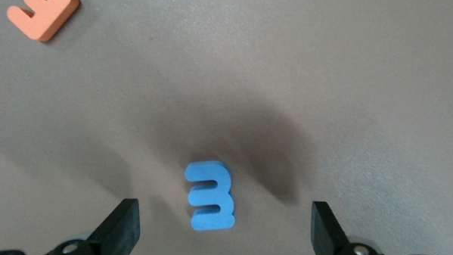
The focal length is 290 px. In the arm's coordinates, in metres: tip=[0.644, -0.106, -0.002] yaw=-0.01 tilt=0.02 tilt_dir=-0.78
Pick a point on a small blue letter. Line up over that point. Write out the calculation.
Small blue letter: pixel (215, 217)
Going straight down, the gripper lands at: (225, 214)
Error right in the image ≈ -0.006 m
Error up in the image ≈ 0.001 m
Image right, in the arm's axes = (cos(yaw), sin(yaw)) = (cos(-0.01), sin(-0.01)) = (1.000, -0.010)
Image up, in the arm's axes = (-sin(yaw), cos(yaw)) = (0.010, 1.000)
Move = error right · image right + error up · image up = -0.006 · (1.000, -0.010) + 0.001 · (0.010, 1.000) = (-0.006, 0.001) m
Goal = tip + move = (0.644, -0.106) + (-0.006, 0.001) = (0.638, -0.105) m
Distance to move = √((-0.006)² + 0.001²) = 0.006 m
Lined up before the move (within 0.02 m)? 0.006 < 0.02, so yes
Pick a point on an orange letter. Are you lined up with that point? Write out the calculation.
Orange letter: pixel (53, 10)
Going straight down, the gripper lands at: (225, 214)
Error right in the image ≈ -0.084 m
Error up in the image ≈ 0.113 m
Image right, in the arm's axes = (cos(yaw), sin(yaw)) = (cos(-0.01), sin(-0.01)) = (1.000, -0.010)
Image up, in the arm's axes = (-sin(yaw), cos(yaw)) = (0.010, 1.000)
Move = error right · image right + error up · image up = -0.084 · (1.000, -0.010) + 0.113 · (0.010, 1.000) = (-0.083, 0.114) m
Goal = tip + move = (0.644, -0.106) + (-0.083, 0.114) = (0.561, 0.008) m
Distance to move = √((-0.083)² + 0.114²) = 0.141 m
Lined up (within 0.02 m)? 0.141 ≥ 0.02, so no
